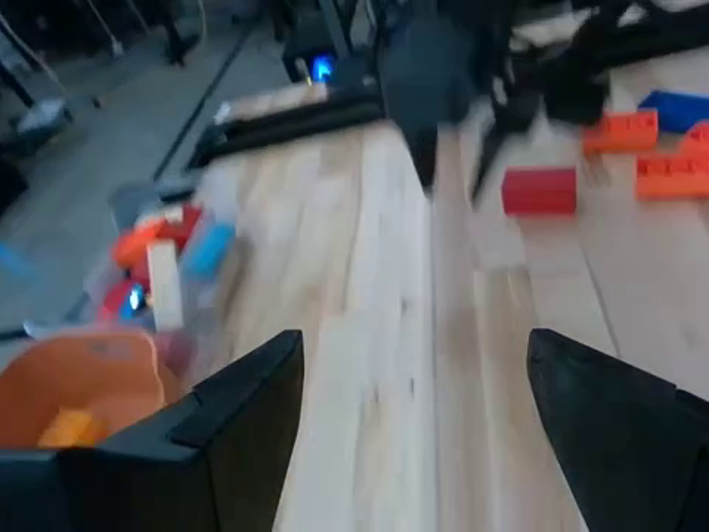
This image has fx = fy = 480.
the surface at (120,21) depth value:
4.407m
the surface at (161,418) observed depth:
0.066m
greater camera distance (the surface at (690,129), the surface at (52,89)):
the surface at (52,89)
